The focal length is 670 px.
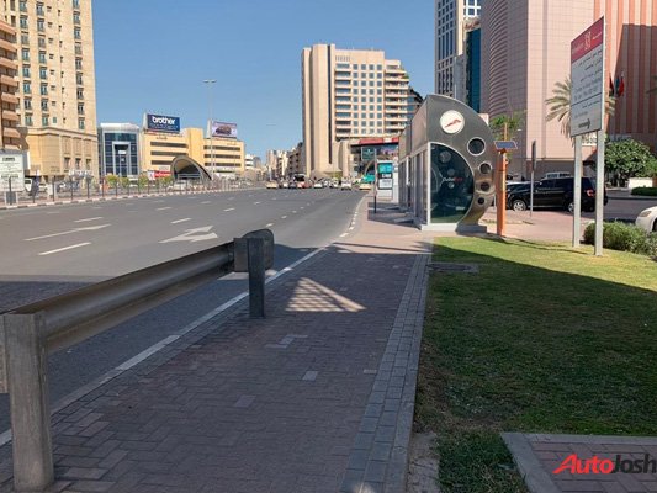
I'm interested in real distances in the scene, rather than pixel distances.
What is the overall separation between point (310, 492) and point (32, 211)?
31.8 meters

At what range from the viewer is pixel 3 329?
10.1 feet

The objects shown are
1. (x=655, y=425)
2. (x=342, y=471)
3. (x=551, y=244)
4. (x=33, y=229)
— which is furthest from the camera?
(x=33, y=229)

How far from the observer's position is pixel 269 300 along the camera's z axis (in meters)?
8.35

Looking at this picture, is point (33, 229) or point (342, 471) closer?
point (342, 471)

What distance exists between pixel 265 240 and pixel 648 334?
3971mm

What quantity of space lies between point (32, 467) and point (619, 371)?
4259 millimetres

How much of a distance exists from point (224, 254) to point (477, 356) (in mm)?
2828

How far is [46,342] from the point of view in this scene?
3.31 m

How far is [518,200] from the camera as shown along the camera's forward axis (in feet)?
111

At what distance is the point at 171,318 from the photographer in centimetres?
764

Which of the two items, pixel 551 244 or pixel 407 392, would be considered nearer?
pixel 407 392

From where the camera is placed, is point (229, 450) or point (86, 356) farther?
point (86, 356)

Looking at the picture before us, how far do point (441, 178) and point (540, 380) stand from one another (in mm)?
14811

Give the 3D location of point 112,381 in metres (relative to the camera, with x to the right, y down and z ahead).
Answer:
(-1.62, 1.01, 5.03)

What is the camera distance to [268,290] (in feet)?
29.7

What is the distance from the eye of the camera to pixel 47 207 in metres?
36.4

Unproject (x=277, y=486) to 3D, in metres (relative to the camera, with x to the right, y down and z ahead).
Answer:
(-0.25, 1.19, 3.32)

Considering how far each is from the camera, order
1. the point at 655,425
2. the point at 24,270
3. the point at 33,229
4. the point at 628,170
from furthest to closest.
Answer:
the point at 628,170 → the point at 33,229 → the point at 24,270 → the point at 655,425

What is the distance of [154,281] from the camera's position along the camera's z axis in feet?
16.6

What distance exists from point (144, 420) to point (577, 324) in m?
4.58

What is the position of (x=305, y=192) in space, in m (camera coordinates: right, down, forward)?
(-2.46, -5.65, 70.44)

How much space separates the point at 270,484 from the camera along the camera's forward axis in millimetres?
3329
